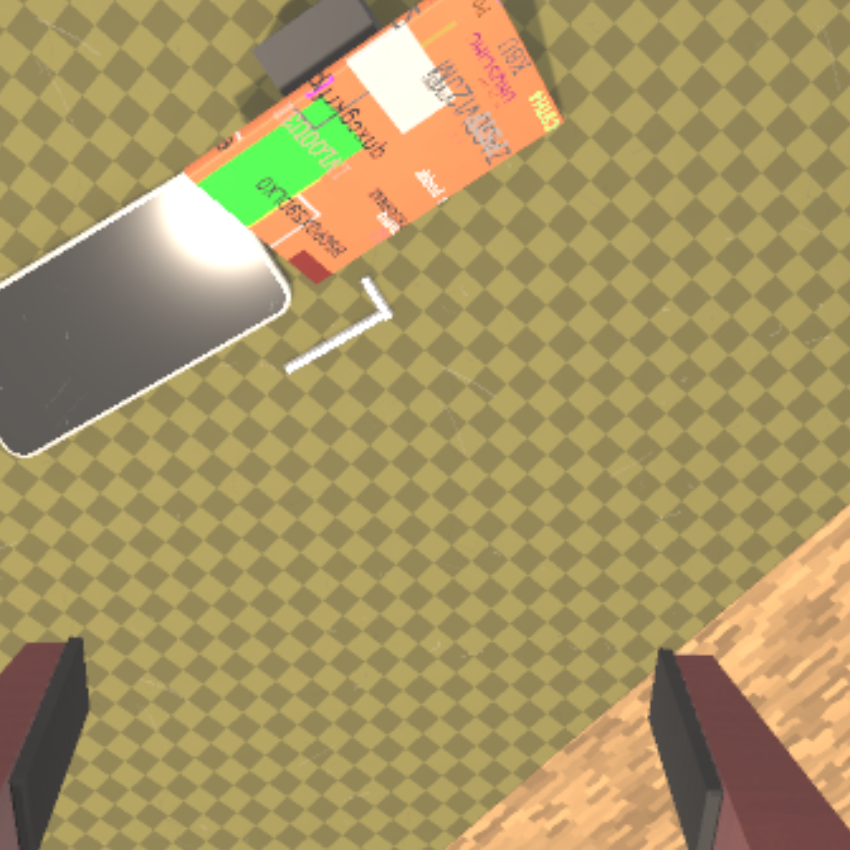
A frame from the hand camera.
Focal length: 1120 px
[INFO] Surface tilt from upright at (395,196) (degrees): 47 deg
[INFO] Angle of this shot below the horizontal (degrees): 66 deg
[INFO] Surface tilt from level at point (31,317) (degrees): 0 deg
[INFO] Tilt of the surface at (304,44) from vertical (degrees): 90 deg
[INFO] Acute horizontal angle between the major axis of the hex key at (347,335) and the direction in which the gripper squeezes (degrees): 33 deg
